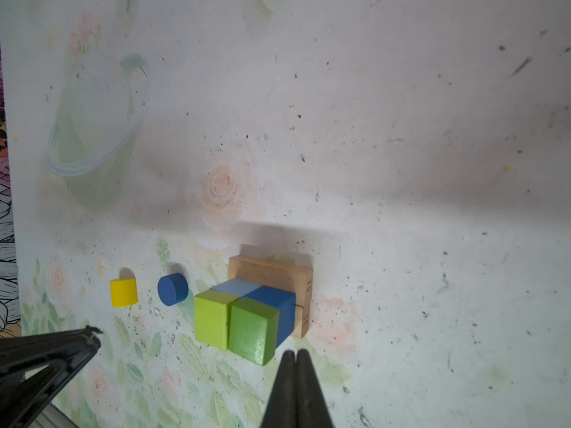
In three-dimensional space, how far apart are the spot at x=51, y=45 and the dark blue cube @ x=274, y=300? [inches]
19.3 in
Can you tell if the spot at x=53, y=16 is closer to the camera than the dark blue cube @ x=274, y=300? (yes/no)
no
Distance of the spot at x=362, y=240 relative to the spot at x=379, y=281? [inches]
1.1 in
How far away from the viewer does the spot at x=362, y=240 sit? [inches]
6.7 in
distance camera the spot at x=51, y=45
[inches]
15.0 in
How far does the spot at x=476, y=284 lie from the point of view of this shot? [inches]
5.5 in
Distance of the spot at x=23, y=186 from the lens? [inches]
18.1 in
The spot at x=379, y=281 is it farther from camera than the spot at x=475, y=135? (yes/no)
yes
